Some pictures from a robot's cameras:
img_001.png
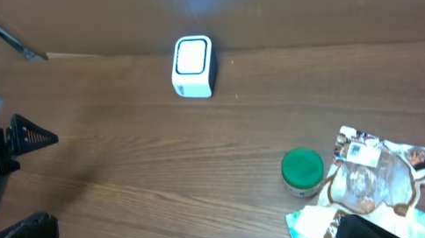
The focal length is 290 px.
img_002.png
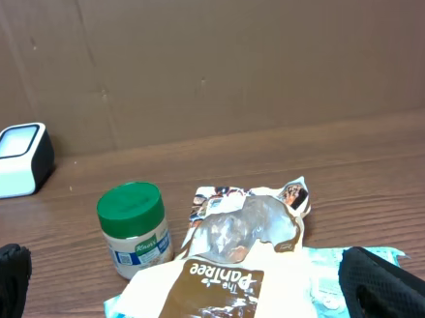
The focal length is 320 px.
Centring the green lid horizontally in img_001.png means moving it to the left.
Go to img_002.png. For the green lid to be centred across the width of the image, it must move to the right.
